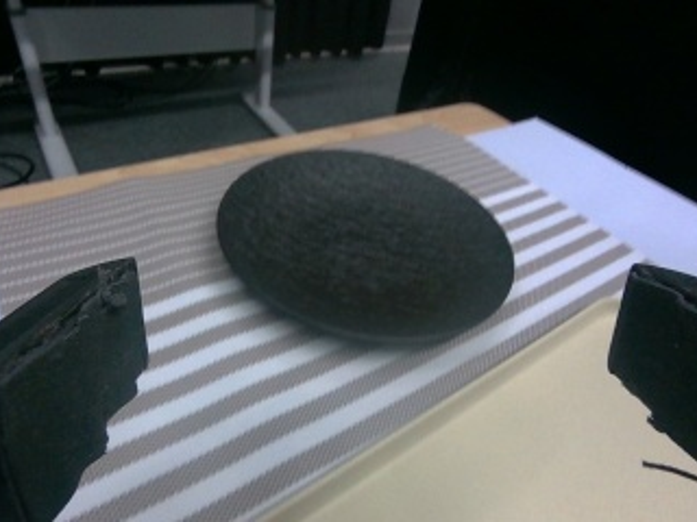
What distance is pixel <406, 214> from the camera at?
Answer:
37.8 centimetres
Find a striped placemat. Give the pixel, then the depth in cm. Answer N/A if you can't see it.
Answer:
<199, 368>, 25.3 centimetres
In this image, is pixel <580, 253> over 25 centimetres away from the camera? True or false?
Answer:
true
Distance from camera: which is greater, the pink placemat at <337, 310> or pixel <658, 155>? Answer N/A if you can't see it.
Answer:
N/A
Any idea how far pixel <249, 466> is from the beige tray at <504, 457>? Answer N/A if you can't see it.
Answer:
12.8 centimetres
